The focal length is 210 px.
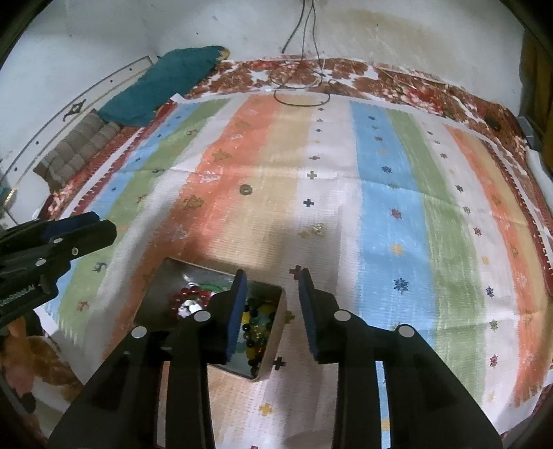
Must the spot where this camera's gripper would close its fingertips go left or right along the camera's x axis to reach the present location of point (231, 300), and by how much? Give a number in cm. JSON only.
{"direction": "left", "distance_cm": 2.2}

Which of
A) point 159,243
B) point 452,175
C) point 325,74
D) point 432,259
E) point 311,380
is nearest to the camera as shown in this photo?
point 311,380

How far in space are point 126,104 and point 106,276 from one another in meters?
0.733

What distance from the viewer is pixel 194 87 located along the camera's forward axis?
0.720m

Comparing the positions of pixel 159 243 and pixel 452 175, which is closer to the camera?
pixel 159 243

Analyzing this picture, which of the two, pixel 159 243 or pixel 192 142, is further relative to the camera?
pixel 192 142

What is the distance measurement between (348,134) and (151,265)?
0.464 metres

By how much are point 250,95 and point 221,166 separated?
1.248 ft

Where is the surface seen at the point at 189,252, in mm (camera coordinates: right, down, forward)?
(-122, 37, 282)

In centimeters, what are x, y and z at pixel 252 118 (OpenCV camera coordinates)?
(-5.9, -27.6, 49.7)

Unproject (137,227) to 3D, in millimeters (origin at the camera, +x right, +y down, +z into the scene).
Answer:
(-244, 2, 318)

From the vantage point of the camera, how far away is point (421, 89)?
1.847ft

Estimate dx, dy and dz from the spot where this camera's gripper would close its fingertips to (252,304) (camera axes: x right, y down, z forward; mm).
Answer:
(-27, 51, 95)

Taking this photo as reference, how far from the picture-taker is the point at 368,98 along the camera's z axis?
562 mm

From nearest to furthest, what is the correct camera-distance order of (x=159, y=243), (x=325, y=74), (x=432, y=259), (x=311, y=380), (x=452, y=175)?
(x=311, y=380) < (x=432, y=259) < (x=159, y=243) < (x=452, y=175) < (x=325, y=74)

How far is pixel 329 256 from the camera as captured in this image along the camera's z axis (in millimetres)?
266

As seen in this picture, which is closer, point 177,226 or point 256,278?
point 256,278

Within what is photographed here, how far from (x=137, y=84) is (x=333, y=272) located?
99.4 cm

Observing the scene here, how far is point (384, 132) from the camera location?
43.2 centimetres

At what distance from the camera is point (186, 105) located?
0.636m

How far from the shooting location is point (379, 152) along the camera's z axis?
385 mm

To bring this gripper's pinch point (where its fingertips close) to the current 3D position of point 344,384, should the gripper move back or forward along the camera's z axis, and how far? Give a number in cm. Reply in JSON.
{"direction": "back", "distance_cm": 8.2}

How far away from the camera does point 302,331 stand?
21.5 centimetres

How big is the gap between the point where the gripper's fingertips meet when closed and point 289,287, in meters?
0.128

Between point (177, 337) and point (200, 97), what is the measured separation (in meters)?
0.847

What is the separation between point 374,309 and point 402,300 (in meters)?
0.040

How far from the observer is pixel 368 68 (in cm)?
63.4
